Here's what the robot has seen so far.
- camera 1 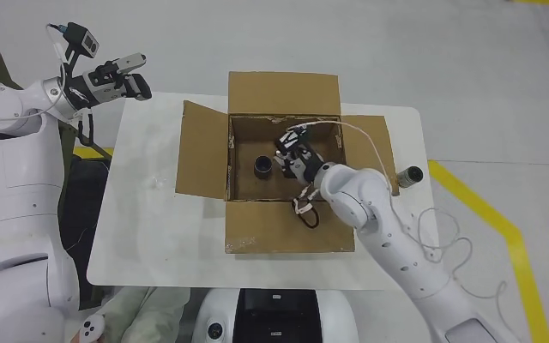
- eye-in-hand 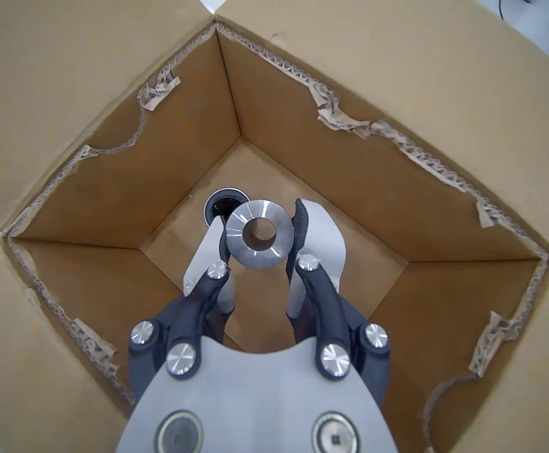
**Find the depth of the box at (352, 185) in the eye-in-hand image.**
8.1 in

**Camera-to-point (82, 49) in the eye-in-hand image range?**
4.8 in

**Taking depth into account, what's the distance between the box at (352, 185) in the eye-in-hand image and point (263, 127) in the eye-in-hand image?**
4.7 in

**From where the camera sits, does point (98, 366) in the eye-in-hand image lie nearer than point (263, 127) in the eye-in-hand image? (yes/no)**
yes

